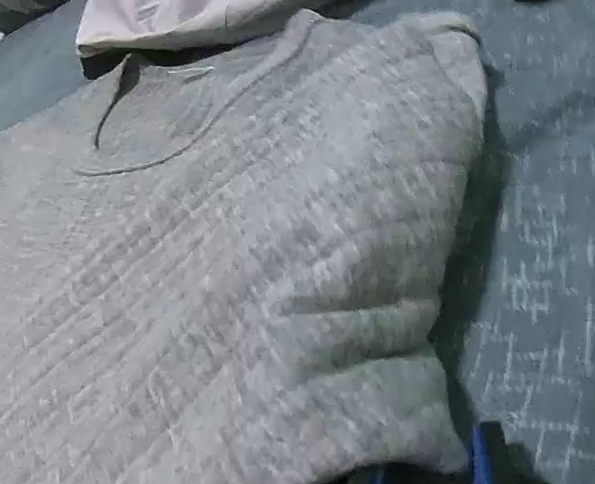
Taking depth into account, the spot at (x=417, y=5) and the spot at (x=439, y=7) are 19 millimeters apart.
Of the spot at (x=68, y=140) and the spot at (x=439, y=7), the camera is farther from the spot at (x=68, y=140).
Between the spot at (x=544, y=118) and the spot at (x=272, y=272), the one that comes first in depth is the spot at (x=272, y=272).
The straight-line distance between the spot at (x=544, y=118) and the spot at (x=68, y=140) is 318 millimeters.
Measured point to point, the spot at (x=388, y=259) and the spot at (x=272, y=272) are 36 millimeters apart.
From where the picture was taken, the spot at (x=417, y=5) is about 315 millimeters away.
